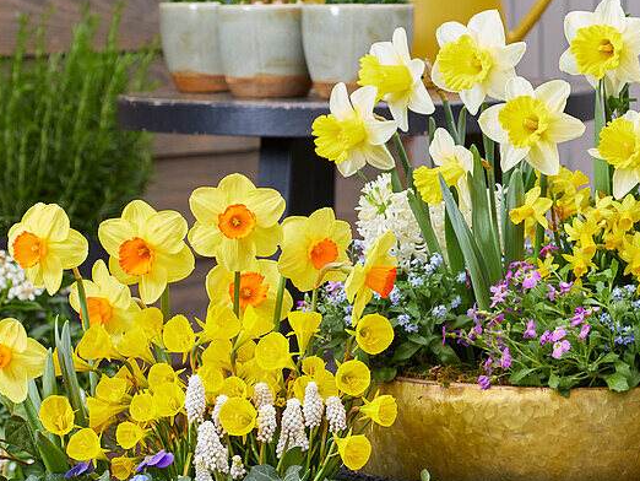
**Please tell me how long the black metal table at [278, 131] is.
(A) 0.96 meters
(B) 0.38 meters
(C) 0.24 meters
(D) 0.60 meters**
D

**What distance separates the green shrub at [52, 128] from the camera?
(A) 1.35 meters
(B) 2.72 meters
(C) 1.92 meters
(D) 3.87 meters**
D

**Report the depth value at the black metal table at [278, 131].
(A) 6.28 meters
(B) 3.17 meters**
B

